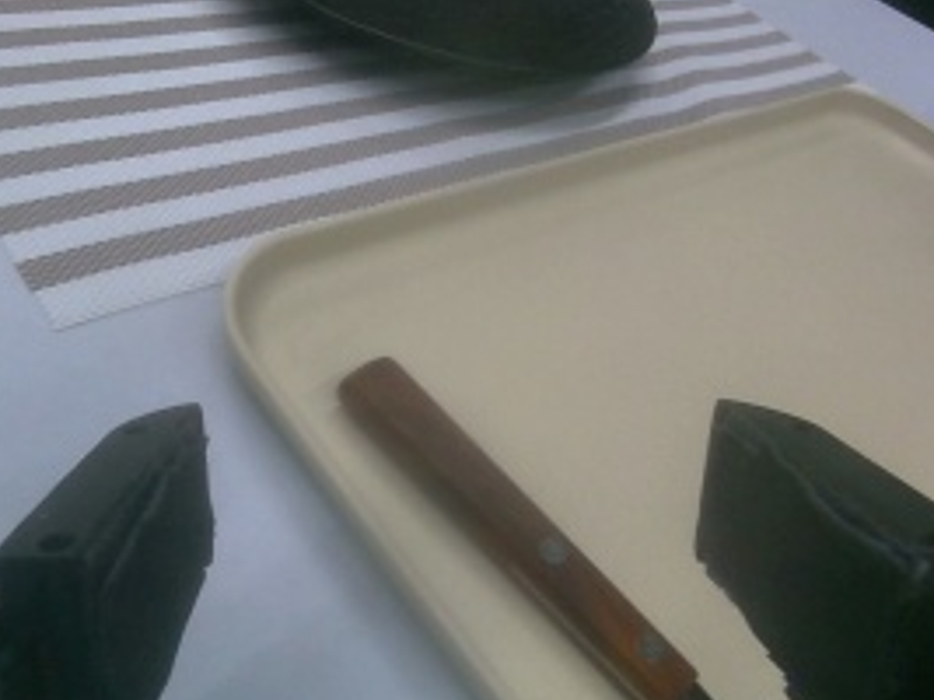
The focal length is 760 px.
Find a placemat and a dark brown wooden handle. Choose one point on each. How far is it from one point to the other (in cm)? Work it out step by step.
Placemat: at (162, 120), depth: about 24.5 cm
Dark brown wooden handle: at (383, 397), depth: about 17.8 cm
Difference across the image: about 11.5 cm
Depth difference = 24.5 - 17.8 = 6.7 cm
Distance = sqrt(difference across the image^2 + depth difference^2) = sqrt(11.5^2 + 6.7^2) = 13.3 cm
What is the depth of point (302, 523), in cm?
16.4
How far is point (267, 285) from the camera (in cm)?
20.0
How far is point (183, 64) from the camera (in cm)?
26.8
